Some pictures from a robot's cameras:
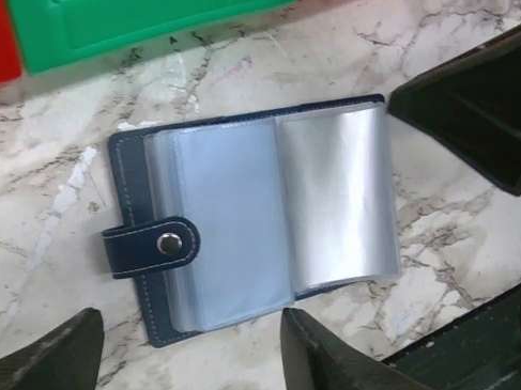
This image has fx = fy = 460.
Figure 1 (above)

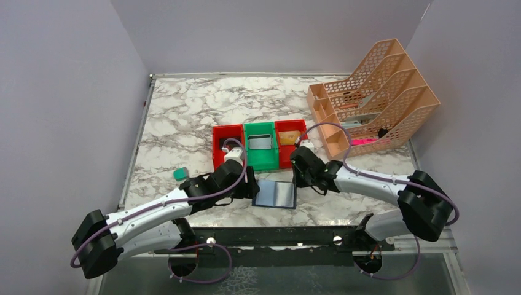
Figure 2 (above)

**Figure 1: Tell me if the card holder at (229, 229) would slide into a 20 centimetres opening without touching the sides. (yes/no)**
Yes

